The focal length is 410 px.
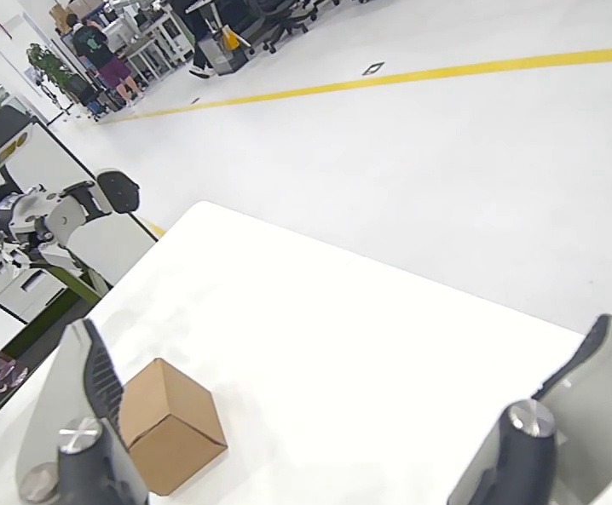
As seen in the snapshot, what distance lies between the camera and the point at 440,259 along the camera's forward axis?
1240 mm

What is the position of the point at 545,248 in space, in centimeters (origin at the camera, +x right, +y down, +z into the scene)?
(65.6, -2.1, 106.7)

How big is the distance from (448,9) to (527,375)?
2.956 meters

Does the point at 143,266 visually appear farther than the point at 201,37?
No

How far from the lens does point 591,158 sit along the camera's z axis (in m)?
1.196

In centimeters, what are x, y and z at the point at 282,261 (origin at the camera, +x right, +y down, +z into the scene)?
(-3.1, 0.7, 54.6)

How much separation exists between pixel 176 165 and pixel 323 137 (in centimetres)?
136.1

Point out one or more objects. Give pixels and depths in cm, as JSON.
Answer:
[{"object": "box", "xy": [172, 427], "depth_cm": 34.7}]

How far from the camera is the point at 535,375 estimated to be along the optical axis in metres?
0.278

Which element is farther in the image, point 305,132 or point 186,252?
point 305,132

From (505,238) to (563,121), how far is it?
558 mm

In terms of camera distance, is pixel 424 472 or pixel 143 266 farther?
pixel 143 266

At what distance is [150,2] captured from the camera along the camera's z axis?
4785mm

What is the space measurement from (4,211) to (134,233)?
115.5 cm

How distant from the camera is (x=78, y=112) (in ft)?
17.566

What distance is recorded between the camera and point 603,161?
1.165 meters

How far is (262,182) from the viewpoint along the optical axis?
220.5 cm

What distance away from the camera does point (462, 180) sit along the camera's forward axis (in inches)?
56.44
